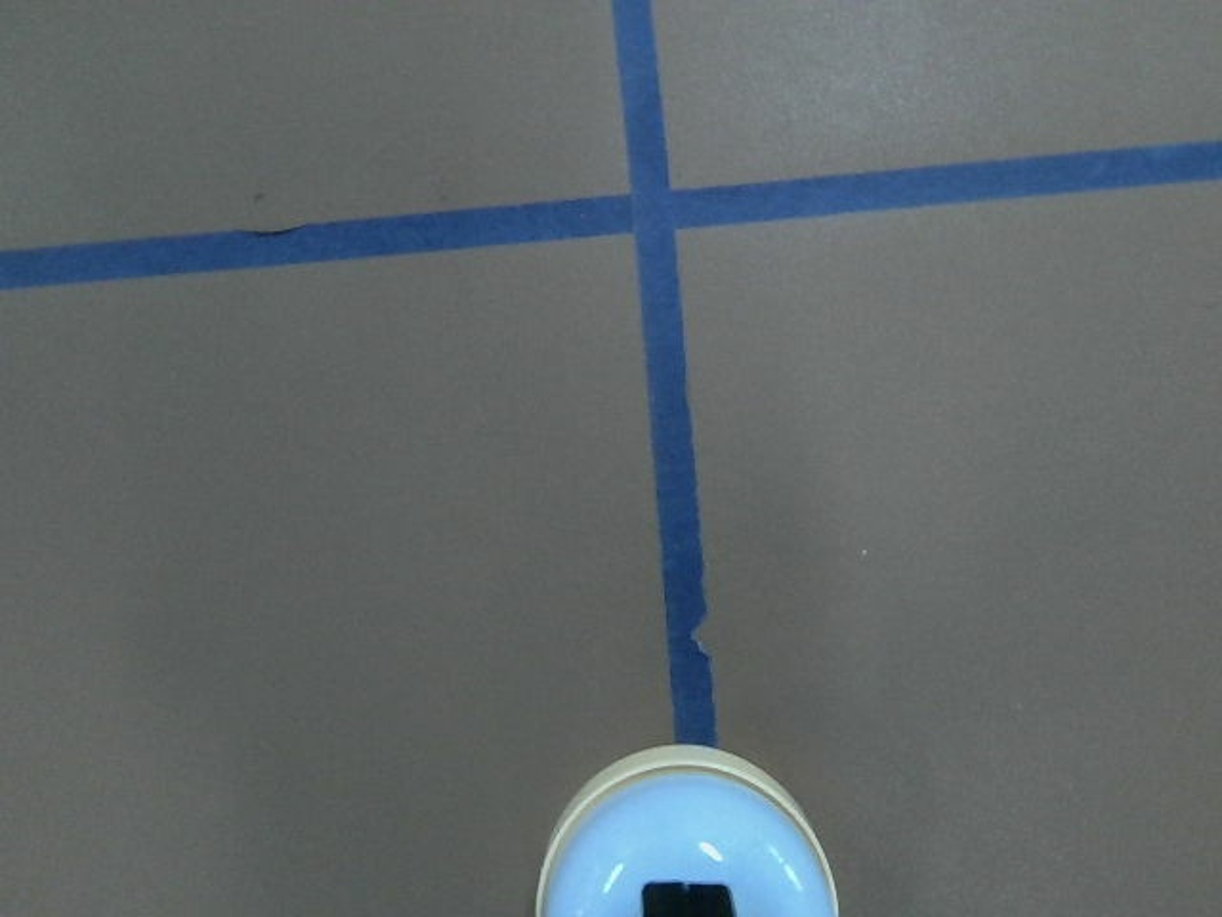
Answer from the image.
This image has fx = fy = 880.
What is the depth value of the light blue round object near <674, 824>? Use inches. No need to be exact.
7 in
